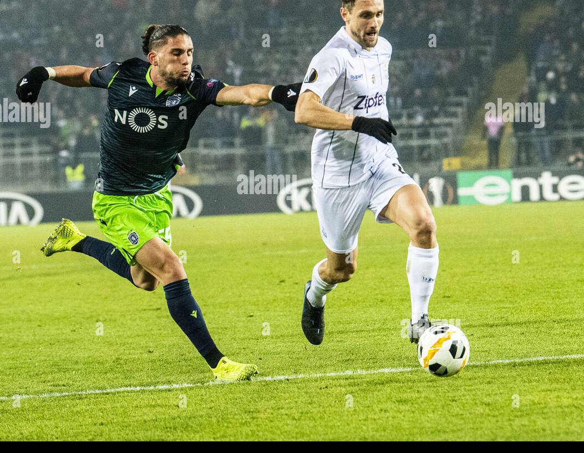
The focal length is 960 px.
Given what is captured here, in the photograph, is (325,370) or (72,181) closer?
(325,370)

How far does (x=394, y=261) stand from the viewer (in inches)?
436

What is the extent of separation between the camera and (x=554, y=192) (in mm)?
18019

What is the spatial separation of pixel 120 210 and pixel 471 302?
3346 millimetres

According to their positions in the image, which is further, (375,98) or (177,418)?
(375,98)

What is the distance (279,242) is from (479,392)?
879 centimetres

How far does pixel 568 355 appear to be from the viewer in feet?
18.5

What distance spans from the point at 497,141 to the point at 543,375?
582 inches

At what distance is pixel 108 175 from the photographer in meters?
6.04

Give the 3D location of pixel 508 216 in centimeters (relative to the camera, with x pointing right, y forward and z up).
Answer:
(353, 1572, 16)

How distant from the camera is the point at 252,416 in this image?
15.0 ft

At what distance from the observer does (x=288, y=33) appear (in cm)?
2400

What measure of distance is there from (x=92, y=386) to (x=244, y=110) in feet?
54.7

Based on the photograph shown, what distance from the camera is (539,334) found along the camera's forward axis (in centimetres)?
637

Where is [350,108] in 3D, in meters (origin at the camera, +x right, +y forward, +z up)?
(0.36, 5.83, 0.72)

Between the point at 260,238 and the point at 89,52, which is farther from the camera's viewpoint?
the point at 89,52

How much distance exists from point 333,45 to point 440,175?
1311 cm

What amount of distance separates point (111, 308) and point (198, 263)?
3.04 metres

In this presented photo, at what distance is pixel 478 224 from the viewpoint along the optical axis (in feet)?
47.9

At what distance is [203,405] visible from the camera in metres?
4.88

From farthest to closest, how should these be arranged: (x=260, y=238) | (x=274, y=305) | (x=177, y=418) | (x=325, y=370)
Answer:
(x=260, y=238) → (x=274, y=305) → (x=325, y=370) → (x=177, y=418)

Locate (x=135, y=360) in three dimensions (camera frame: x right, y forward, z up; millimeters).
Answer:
(-1045, 6349, -890)
